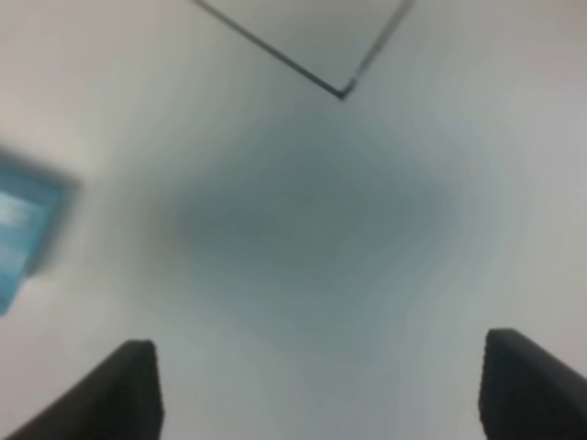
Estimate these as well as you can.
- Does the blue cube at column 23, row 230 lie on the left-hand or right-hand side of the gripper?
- left
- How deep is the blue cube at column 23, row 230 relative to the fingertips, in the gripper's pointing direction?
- 8.3 cm
